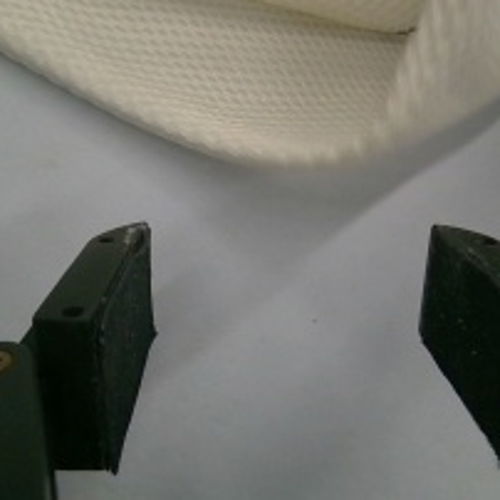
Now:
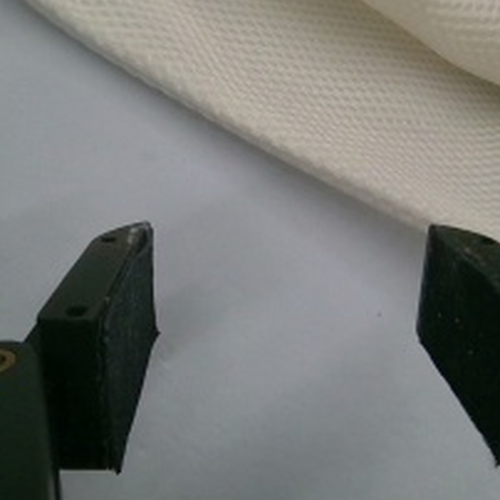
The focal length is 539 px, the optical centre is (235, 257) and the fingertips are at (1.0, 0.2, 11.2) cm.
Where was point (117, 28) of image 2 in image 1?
[10, 19]
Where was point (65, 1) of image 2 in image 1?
out of view
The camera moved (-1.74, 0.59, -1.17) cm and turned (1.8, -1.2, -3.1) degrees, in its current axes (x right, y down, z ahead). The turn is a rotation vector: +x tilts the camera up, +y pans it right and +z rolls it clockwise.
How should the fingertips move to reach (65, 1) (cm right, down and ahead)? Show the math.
Same point in image 1: out of view, so can't triangulate
Depth by eye ~ 15.7 cm
Right of the camera = (x - centre x) * depth / focal length = (65 - 235) * 15.7 / 539 = -5.0 cm
Down from the camera = (y - centre y) * depth / focal length = (1 - 257) * 15.7 / 539 = -7.5 cm
Offset = (right, down, depth) - fingertips = (-5.0, -7.5, 15.7) - (1.0, 0.2, 11.2) = (-6.0, -7.7, 4.5) cm
Between the fingers? no
